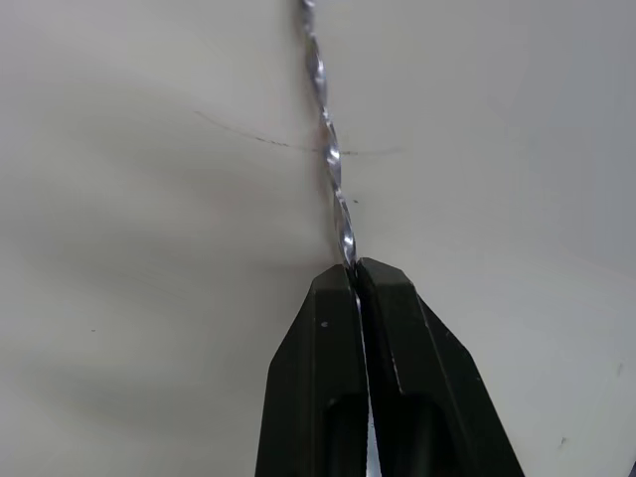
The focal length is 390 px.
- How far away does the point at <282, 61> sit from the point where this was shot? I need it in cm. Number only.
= 9.7
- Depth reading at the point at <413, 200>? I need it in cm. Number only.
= 10.4
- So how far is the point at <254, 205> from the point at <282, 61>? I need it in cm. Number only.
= 3.7
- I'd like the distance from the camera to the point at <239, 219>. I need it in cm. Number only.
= 10.4
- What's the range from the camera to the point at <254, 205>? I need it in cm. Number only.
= 10.3
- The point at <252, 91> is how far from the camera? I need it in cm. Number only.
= 9.7
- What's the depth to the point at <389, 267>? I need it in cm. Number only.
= 8.5
